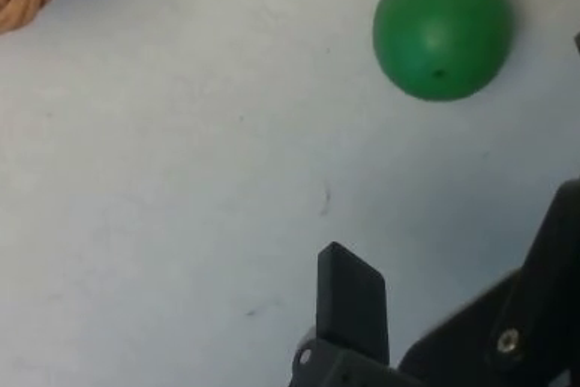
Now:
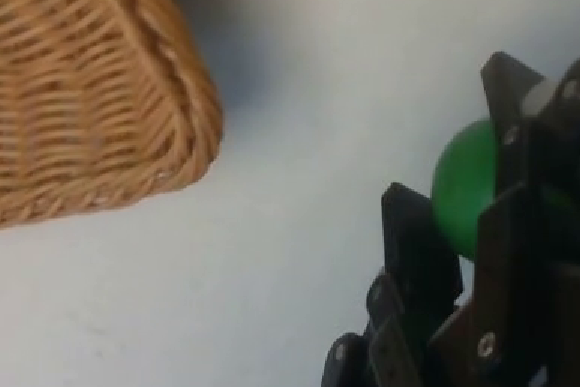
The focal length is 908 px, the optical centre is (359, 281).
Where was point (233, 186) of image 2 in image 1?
[66, 70]
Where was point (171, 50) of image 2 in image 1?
out of view
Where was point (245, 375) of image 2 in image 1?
[50, 301]
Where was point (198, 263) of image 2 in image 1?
[13, 157]
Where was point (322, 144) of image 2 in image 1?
[178, 37]
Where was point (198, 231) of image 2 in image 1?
[18, 118]
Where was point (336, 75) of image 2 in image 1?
out of view
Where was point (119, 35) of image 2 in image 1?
out of view
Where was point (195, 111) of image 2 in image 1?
out of view
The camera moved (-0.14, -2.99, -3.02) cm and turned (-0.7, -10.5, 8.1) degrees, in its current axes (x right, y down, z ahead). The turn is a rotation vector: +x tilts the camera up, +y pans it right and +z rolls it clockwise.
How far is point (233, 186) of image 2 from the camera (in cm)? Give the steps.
Same point in image 1: (66, 70)
Lens distortion: small
Corrected for the turn = (66, 70) rotated by (0.7, 10.5, -8.1) degrees = (214, 98)
Parallax in y = 98 - 186 = -88 px
Pixels from centre = 98 - 281 = -183 px
Depth = (focal length * move down - pixels from centre * move ahead) / parallax = (908 * (-2.99) - (-183) * (-3.02)) / (-88) = (-2714.92 - 552.66) / (-88) = -3267.58 / (-88) = 37.1 cm
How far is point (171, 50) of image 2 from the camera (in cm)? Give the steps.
Same point in image 1: out of view, so can't triangulate
Estimated depth ≈ 25.8 cm
